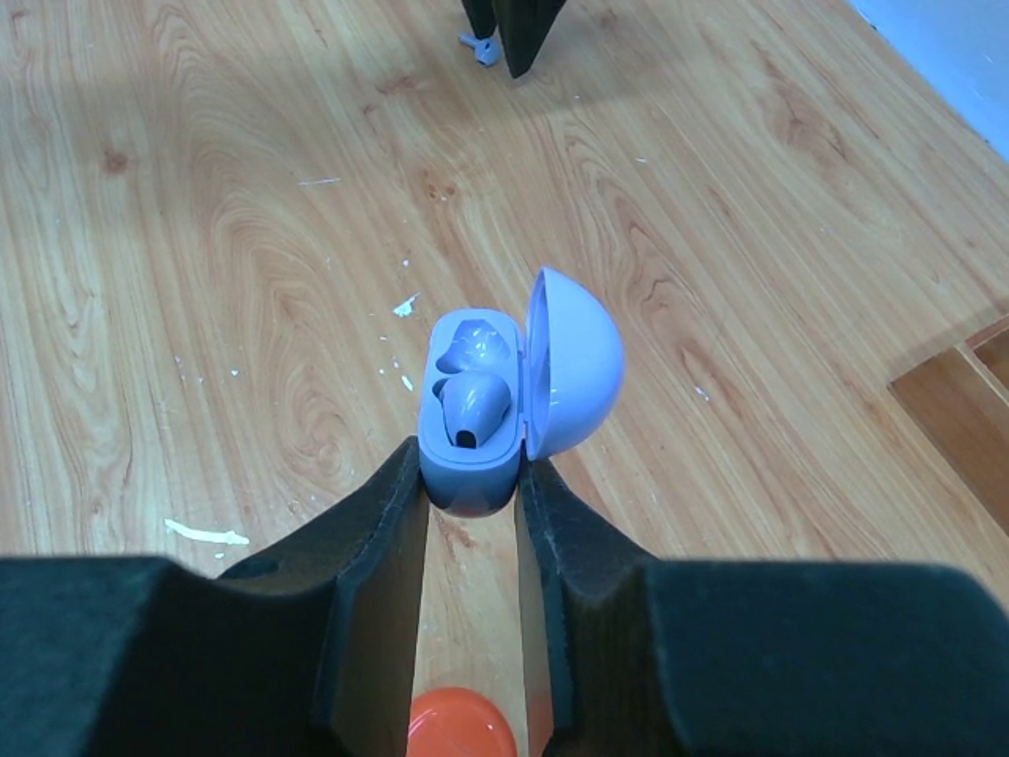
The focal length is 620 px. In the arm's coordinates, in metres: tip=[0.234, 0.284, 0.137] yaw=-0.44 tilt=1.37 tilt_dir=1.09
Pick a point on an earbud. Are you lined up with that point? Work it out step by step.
Earbud: pixel (475, 398)
Going straight down, the gripper lands at: (473, 454)
Gap right in the image ≈ -0.005 m
Gap up in the image ≈ -0.001 m
Image right, in the arm's axes = (cos(yaw), sin(yaw)) = (cos(-0.44), sin(-0.44)) = (0.905, -0.426)
Image up, in the arm's axes = (-sin(yaw), cos(yaw)) = (0.426, 0.905)
Move = gap right × image right + gap up × image up = -0.005 × (0.905, -0.426) + (-0.001) × (0.426, 0.905) = (-0.005, 0.001) m
New position = tip + move = (0.234, 0.284) + (-0.005, 0.001) = (0.229, 0.285) m
Distance to move = √((-0.005)² + 0.001²) = 0.005 m
Lined up (within 0.02 m)? 0.005 < 0.02, so yes
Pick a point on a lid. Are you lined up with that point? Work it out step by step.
Lid: pixel (573, 339)
Going straight down, the gripper lands at: (473, 454)
Gap right in the image ≈ 0.013 m
Gap up in the image ≈ 0.008 m
Image right, in the arm's axes = (cos(yaw), sin(yaw)) = (cos(-0.44), sin(-0.44)) = (0.905, -0.426)
Image up, in the arm's axes = (-sin(yaw), cos(yaw)) = (0.426, 0.905)
Move = gap right × image right + gap up × image up = 0.013 × (0.905, -0.426) + 0.008 × (0.426, 0.905) = (0.015, 0.002) m
New position = tip + move = (0.234, 0.284) + (0.015, 0.002) = (0.249, 0.286) m
Distance to move = √(0.015² + 0.002²) = 0.015 m
Lined up (within 0.02 m)? 0.015 < 0.02, so yes
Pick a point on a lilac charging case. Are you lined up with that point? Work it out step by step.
Lilac charging case: pixel (562, 374)
Going straight down, the gripper lands at: (473, 454)
Gap right in the image ≈ 0.010 m
Gap up in the image ≈ 0.000 m
Image right, in the arm's axes = (cos(yaw), sin(yaw)) = (cos(-0.44), sin(-0.44)) = (0.905, -0.426)
Image up, in the arm's axes = (-sin(yaw), cos(yaw)) = (0.426, 0.905)
Move = gap right × image right + gap up × image up = 0.010 × (0.905, -0.426) + 0.000 × (0.426, 0.905) = (0.009, -0.004) m
New position = tip + move = (0.234, 0.284) + (0.009, -0.004) = (0.243, 0.280) m
Distance to move = √(0.009² + (-0.004)²) = 0.010 m
Lined up (within 0.02 m)? 0.010 < 0.02, so yes
